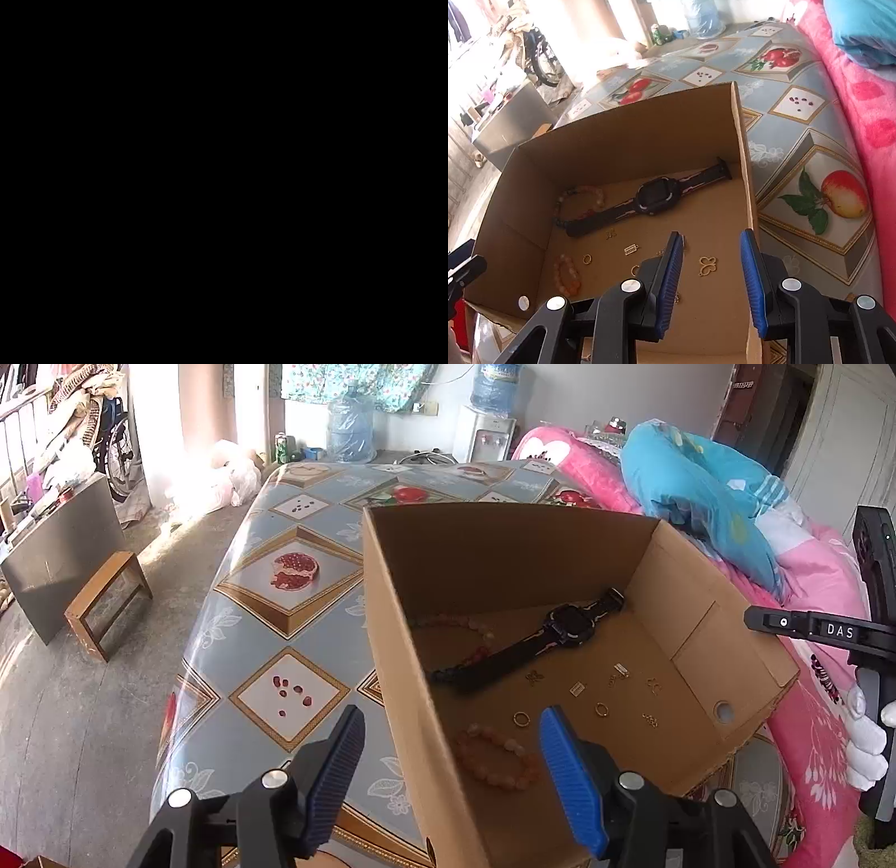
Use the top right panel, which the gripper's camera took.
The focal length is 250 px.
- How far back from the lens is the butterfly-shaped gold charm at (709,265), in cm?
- 22.3 centimetres.
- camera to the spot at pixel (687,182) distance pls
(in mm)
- 281 millimetres.
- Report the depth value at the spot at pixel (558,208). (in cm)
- 34.6 centimetres.
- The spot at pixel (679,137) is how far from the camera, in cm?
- 25.8 centimetres.
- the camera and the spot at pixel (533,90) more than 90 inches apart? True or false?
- False.
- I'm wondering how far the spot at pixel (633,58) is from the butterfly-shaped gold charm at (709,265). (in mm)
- 1678 millimetres.
